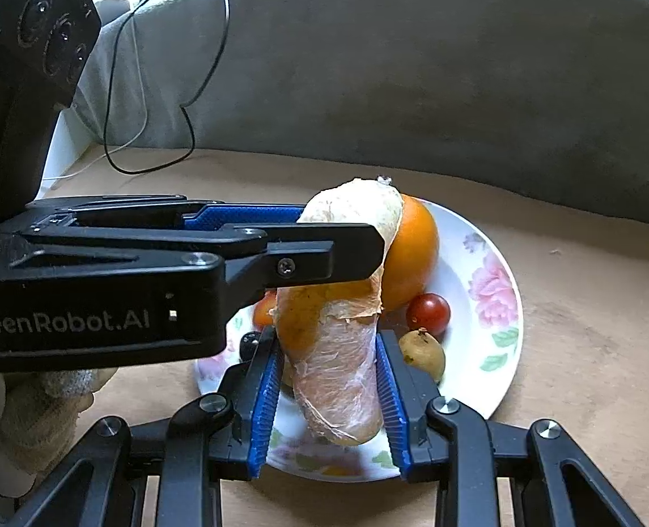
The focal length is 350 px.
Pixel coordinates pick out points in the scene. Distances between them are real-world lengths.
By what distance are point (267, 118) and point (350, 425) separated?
0.924 ft

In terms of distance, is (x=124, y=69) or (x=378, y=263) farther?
(x=124, y=69)

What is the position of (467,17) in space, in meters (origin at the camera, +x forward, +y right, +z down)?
(0.163, 0.089, -0.152)

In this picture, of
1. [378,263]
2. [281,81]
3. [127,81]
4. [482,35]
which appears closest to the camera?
[378,263]

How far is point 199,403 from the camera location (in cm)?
7.9

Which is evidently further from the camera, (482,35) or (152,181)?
(152,181)

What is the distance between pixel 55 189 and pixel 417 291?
55.3 cm

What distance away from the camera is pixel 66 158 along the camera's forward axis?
1.440ft

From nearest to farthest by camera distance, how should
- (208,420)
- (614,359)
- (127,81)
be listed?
(208,420)
(614,359)
(127,81)

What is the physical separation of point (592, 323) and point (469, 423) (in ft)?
0.529

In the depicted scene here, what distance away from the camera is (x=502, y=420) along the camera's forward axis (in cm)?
14.8

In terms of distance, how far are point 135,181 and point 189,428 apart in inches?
15.27

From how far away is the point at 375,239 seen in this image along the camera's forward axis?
11.3 cm

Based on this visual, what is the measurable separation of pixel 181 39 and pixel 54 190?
0.350m

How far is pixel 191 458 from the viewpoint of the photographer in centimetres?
6.0

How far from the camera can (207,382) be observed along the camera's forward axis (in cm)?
16.7

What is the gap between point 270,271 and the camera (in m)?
0.091

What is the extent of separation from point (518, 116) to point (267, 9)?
20.2 centimetres

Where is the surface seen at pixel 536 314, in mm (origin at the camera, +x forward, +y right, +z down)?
(179, 126, 31)

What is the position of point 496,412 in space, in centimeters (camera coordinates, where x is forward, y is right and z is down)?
(15.1, 8.7, 7.7)

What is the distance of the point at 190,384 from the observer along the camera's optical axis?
0.199 meters

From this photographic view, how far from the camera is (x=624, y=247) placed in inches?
7.38

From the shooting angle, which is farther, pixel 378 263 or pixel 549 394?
pixel 549 394
